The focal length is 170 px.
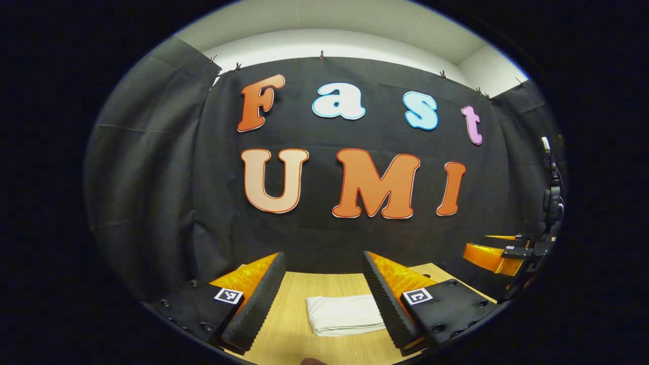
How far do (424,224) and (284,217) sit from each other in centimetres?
61.4

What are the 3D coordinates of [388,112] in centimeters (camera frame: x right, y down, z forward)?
(26.7, -34.6, 57.4)

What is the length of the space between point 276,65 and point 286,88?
0.218 m

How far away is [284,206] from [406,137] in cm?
58.5

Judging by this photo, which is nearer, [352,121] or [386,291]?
[386,291]

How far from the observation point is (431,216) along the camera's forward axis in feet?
1.990

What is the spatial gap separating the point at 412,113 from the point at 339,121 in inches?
12.68

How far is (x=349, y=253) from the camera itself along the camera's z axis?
658 mm

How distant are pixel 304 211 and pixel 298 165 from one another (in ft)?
0.677

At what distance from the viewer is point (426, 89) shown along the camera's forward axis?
1.752ft

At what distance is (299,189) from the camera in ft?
2.030

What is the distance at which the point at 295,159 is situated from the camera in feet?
1.996

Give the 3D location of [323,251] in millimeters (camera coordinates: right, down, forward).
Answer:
(-5, 326, 657)

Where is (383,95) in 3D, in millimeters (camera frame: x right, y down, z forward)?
(258, -445, 573)

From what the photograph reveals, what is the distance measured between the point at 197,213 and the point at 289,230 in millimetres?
473

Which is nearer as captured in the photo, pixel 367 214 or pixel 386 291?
pixel 386 291

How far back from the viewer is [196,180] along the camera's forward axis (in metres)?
0.595

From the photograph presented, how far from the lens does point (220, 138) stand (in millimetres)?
607

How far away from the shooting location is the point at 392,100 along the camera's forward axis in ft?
1.863

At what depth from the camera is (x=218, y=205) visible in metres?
0.625

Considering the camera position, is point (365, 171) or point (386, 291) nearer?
point (386, 291)
